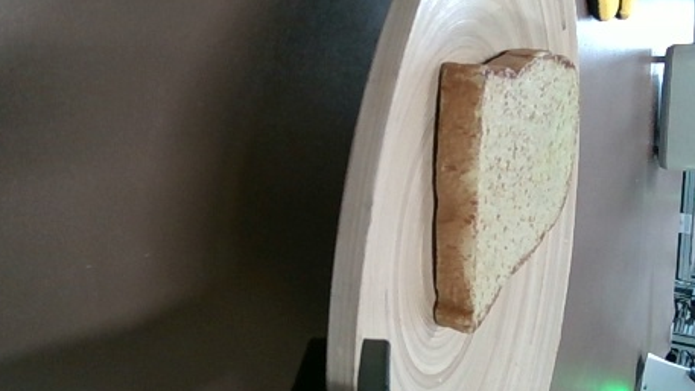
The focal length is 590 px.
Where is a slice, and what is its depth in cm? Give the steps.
Pixel: (508, 107)
Opposite edges: (507, 52), (507, 280)
Apparent size = 280 - 52 = 228 px
Actual size ~ 10.7 cm
Depth = focal length * actual size / apparent size = 590 * 10.7 / 228 = 27.7 cm
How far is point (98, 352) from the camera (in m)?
0.166
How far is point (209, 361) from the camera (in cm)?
20.2
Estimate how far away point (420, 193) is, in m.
0.231
